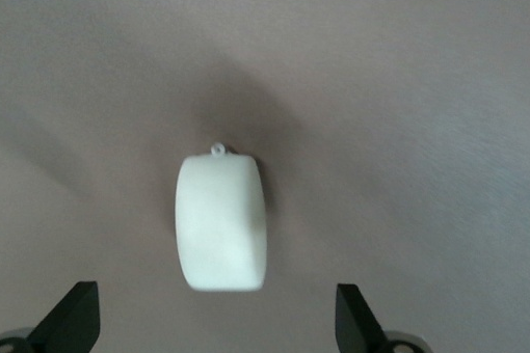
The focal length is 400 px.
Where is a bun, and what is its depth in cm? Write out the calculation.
Location: (221, 224)
Edge pixels: (220, 143), (220, 291)
Span in the image = 291 - 143 = 148 px
True span ~ 6.7 cm
Distance from the camera = focal length * true span / span in the image = 400 * 6.7 / 148 = 18.1 cm
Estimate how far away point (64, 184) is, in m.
0.20
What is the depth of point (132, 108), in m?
0.18
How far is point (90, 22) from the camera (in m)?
0.17
